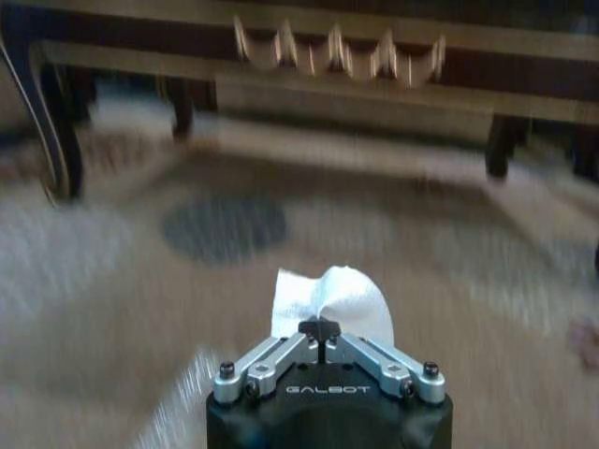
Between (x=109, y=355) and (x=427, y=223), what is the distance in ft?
2.84

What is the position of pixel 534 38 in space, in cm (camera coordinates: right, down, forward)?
(45.7, -28.2, 59.5)

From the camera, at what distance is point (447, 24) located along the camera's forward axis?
0.61m

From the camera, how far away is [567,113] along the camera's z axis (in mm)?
631

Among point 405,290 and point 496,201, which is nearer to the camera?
point 405,290

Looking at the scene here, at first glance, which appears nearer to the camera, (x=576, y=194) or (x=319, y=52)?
(x=319, y=52)

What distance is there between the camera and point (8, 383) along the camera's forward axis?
0.45 m

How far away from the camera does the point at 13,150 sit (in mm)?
1172

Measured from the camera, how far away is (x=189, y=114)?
1479mm

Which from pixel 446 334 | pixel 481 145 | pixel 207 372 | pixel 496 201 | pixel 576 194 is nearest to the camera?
pixel 207 372

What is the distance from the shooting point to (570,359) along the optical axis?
22.08 inches

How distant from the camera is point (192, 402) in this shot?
39.6 centimetres

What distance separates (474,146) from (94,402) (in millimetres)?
1931

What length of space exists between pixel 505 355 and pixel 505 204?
731mm

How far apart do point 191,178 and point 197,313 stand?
612 millimetres

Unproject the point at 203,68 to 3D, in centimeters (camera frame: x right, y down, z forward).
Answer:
(-23.1, -28.0, 70.2)

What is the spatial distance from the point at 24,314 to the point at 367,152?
134.9 centimetres

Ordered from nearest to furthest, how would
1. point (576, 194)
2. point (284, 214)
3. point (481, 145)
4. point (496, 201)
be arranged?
point (284, 214) < point (496, 201) < point (576, 194) < point (481, 145)

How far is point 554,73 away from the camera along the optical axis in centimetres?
61.0

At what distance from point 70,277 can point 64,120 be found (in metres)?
0.38

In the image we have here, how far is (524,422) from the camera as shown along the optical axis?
456 mm

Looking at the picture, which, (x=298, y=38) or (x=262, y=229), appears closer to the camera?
(x=298, y=38)

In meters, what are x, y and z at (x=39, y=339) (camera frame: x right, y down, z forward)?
(-0.448, 0.140, 0.512)
